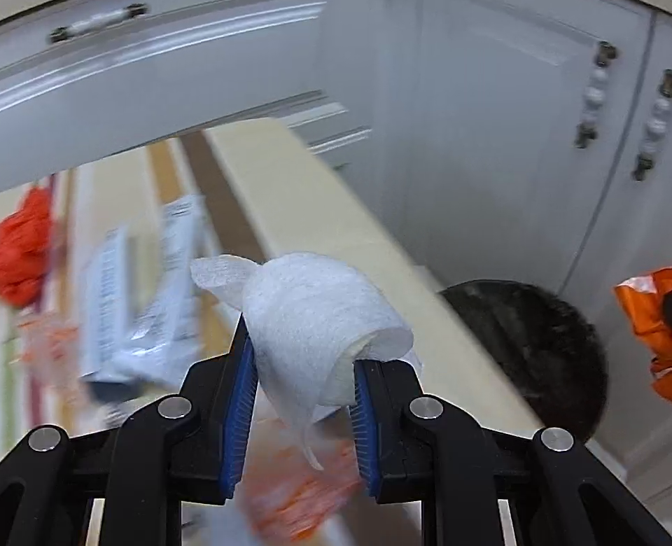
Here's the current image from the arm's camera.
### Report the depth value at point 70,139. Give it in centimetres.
44.7 cm

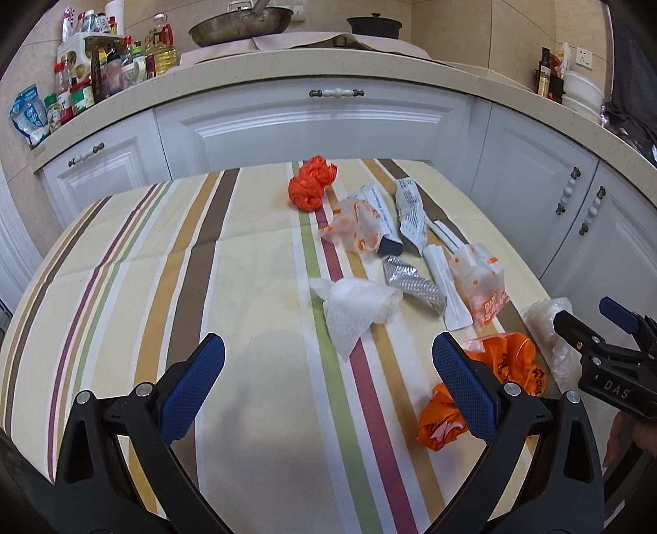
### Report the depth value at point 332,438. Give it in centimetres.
13.2 cm

